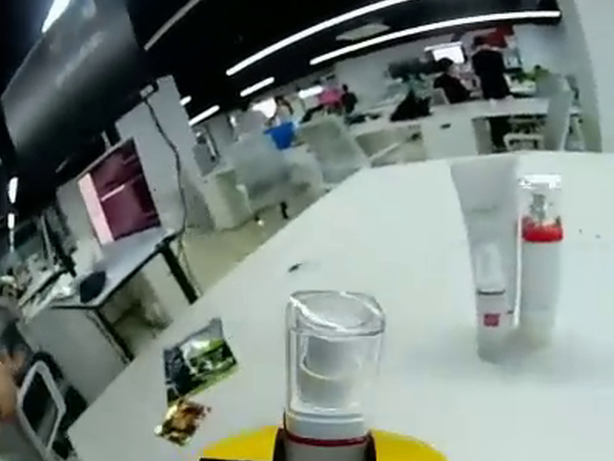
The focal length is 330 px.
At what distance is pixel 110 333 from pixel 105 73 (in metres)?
1.40

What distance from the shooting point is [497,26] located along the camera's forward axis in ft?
11.56

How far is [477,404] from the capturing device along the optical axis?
0.23 m

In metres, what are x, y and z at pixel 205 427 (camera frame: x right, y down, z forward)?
(-0.119, 0.219, 0.309)

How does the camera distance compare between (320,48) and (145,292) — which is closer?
(145,292)

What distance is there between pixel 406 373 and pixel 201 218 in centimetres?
414.6

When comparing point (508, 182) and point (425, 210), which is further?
point (425, 210)

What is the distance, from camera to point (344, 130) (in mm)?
1865

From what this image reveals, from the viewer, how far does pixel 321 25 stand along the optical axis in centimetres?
428.5

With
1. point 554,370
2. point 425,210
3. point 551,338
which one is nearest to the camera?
point 554,370

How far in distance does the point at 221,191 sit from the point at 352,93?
2818 millimetres

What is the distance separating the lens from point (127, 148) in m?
0.64

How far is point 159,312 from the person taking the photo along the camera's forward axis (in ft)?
6.33

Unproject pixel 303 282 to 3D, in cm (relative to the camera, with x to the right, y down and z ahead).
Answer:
(-0.6, 8.8, 54.6)

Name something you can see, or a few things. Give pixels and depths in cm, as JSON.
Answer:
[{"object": "pump bottle", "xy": [329, 412], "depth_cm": 8.1}, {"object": "white tube", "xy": [483, 273], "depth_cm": 24.5}, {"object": "red collar", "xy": [542, 232], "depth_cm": 21.6}]

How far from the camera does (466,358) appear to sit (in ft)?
0.92

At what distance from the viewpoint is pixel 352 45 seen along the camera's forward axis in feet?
14.93

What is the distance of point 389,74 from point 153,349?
16.676ft
